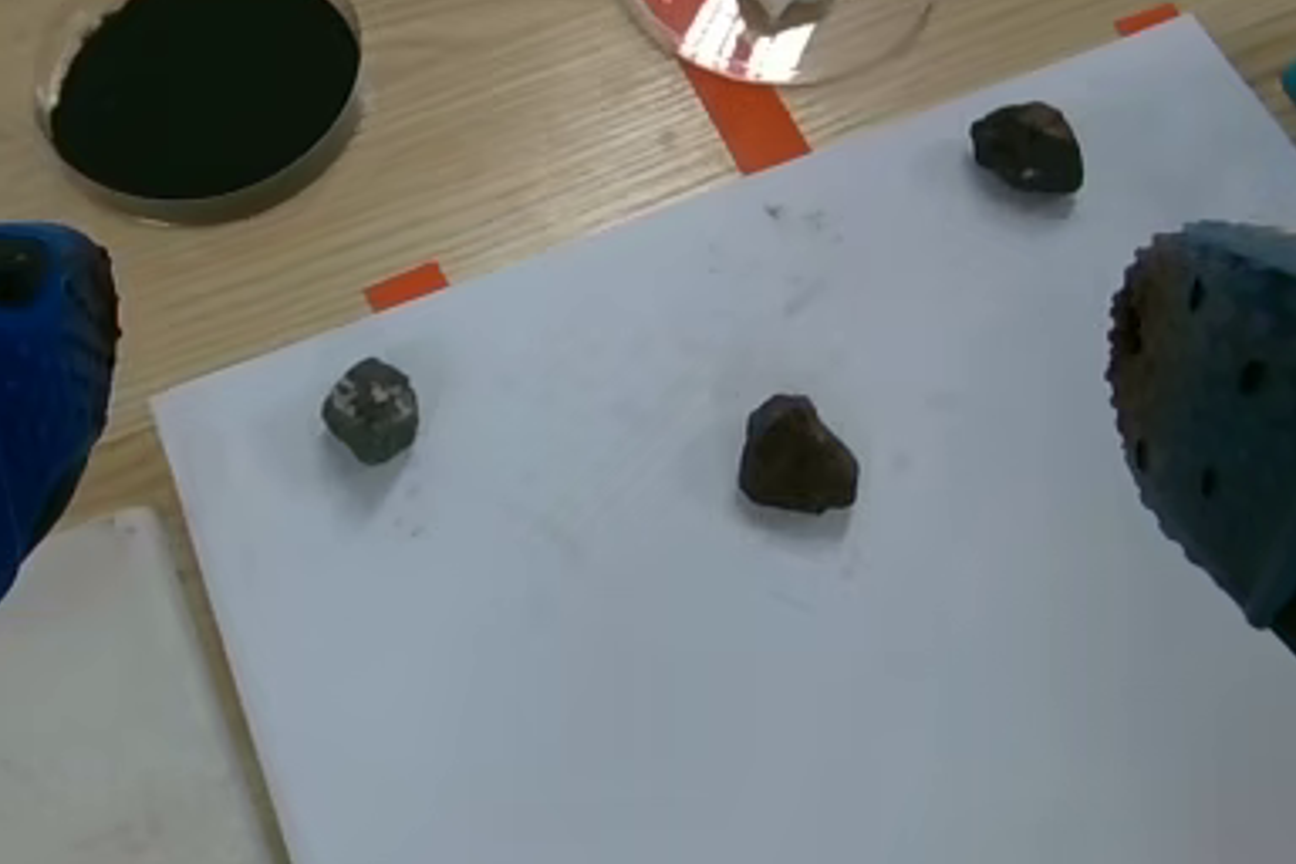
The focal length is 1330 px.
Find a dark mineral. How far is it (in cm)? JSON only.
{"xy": [798, 467], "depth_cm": 29.3}
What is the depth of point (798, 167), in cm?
34.7
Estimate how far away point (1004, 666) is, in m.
0.29
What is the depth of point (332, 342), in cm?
32.6
